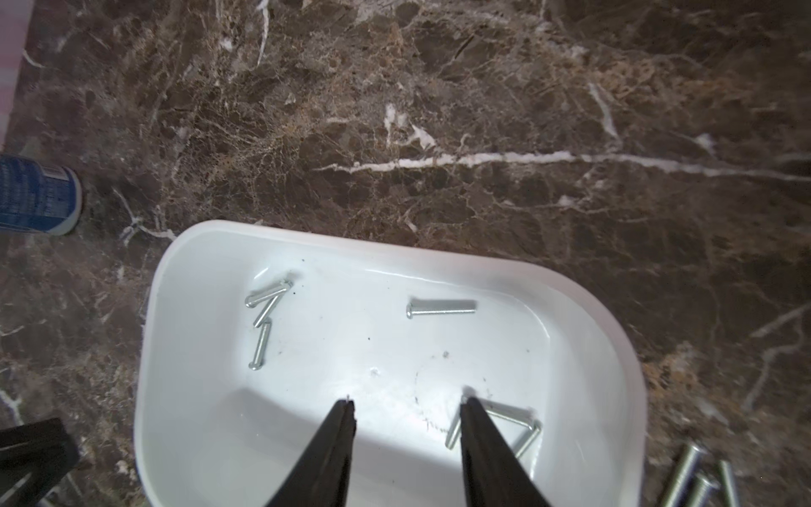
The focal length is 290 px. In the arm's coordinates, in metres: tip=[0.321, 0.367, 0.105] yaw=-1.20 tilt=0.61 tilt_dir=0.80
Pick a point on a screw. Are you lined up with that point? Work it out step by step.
Screw: pixel (257, 361)
Going straight down, the gripper lands at: (443, 352)
Error right in the picture ≈ -0.139 m
Error up in the picture ≈ -0.016 m
Picture right, in the arm's axes = (cos(yaw), sin(yaw)) = (cos(-1.20), sin(-1.20)) = (0.362, -0.932)
Picture up, in the arm's axes = (-sin(yaw), cos(yaw)) = (0.932, 0.362)
Move = error right · picture right + error up · picture up = -0.139 · (0.362, -0.932) + (-0.016) · (0.932, 0.362) = (-0.065, 0.124) m
New position = tip + move = (0.321, 0.367) + (-0.065, 0.124) = (0.256, 0.491) m
Distance to move = √((-0.065)² + 0.124²) = 0.140 m
Lined up (within 0.02 m)? 0.140 ≥ 0.02, so no
